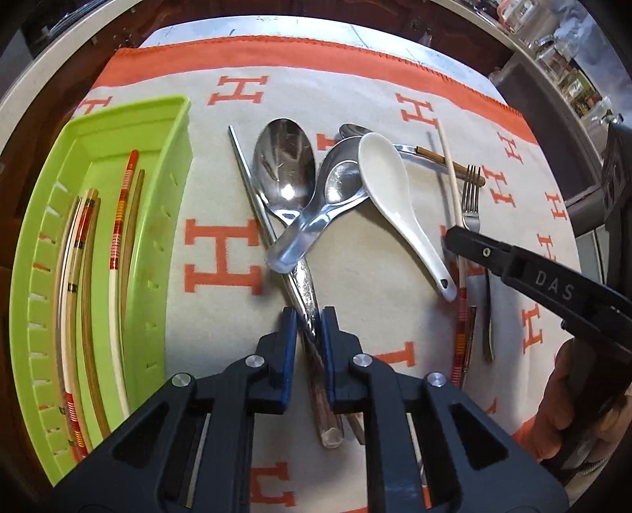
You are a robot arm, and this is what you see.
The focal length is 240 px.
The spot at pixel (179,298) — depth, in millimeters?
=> 121 mm
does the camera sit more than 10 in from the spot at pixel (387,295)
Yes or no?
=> no
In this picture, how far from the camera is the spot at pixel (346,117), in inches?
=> 7 in
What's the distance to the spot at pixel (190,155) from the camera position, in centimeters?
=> 14 cm
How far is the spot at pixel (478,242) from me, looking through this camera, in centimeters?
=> 12 cm
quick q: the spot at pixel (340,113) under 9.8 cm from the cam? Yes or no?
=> no
